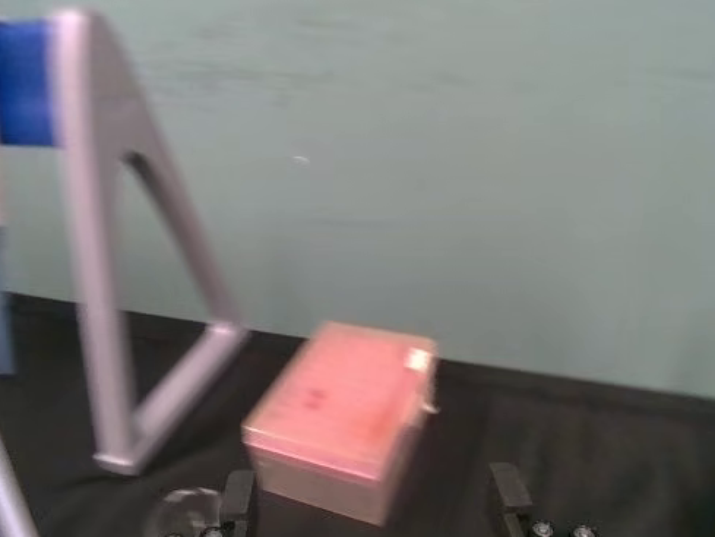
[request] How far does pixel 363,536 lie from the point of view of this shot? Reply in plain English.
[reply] Pixel 363,536 has a depth from the camera of 32.0 centimeters.
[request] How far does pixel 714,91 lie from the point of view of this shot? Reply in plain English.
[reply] Pixel 714,91 has a depth from the camera of 54.8 centimeters.
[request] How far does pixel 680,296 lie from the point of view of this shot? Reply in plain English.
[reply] Pixel 680,296 has a depth from the camera of 65.2 centimeters.
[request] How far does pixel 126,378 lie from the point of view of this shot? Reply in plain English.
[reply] Pixel 126,378 has a depth from the camera of 35.7 centimeters.
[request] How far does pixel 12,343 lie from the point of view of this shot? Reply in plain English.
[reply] Pixel 12,343 has a depth from the camera of 51.2 centimeters.
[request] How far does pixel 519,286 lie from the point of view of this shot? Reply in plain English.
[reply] Pixel 519,286 has a depth from the camera of 70.9 centimeters.
